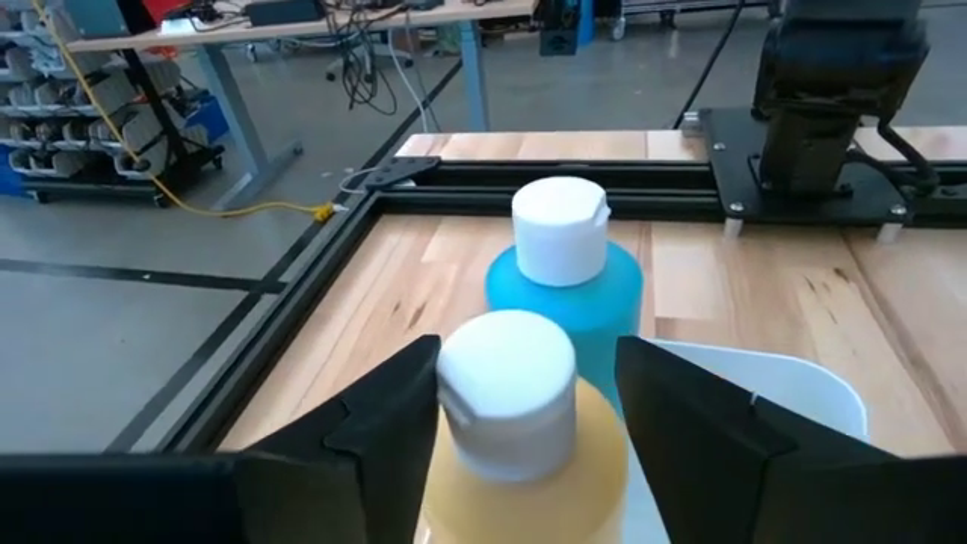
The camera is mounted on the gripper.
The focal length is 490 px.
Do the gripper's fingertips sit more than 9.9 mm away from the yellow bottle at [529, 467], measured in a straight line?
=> yep
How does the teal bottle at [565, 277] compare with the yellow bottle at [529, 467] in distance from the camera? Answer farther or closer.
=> farther
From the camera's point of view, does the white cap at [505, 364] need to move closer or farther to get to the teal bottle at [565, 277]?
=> farther
